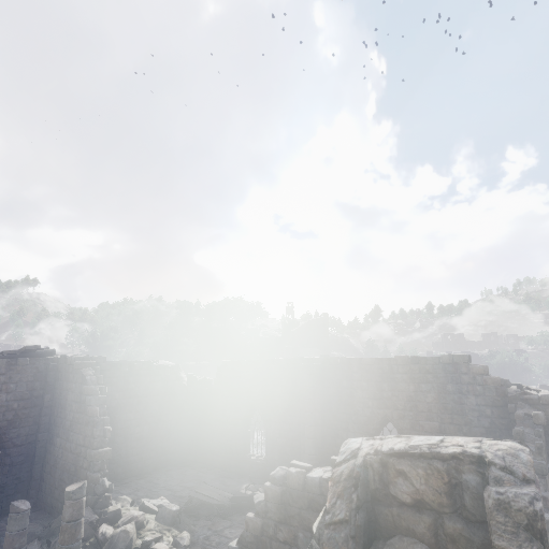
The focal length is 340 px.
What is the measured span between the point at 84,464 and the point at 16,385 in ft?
18.7

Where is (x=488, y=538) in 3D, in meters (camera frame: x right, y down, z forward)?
(1.29, 1.61, 1.99)

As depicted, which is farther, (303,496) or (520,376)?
(520,376)

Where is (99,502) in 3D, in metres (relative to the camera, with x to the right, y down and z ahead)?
(-6.88, 9.05, 12.88)

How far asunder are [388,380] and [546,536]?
1574 cm

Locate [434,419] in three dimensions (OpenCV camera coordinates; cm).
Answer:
(705, 653, 1487)

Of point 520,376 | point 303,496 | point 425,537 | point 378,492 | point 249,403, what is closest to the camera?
point 425,537

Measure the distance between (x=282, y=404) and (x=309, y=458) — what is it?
11.0 feet

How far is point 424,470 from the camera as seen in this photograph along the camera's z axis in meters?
2.27

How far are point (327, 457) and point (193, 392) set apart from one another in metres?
10.8

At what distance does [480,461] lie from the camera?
2.10m

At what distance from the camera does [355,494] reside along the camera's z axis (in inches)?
91.2

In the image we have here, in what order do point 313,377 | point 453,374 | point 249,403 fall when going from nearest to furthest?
point 453,374
point 313,377
point 249,403

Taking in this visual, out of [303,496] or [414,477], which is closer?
[414,477]

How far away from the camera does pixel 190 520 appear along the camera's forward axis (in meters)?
13.9

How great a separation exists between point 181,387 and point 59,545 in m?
15.0

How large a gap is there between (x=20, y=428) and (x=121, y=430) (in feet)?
17.2

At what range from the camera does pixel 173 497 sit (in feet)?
54.7

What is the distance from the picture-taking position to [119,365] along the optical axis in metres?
20.2

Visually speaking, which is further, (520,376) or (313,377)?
(520,376)

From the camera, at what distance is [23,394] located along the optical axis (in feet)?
53.0

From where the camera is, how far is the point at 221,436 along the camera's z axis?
2192 cm

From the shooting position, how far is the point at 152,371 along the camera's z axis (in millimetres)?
21836
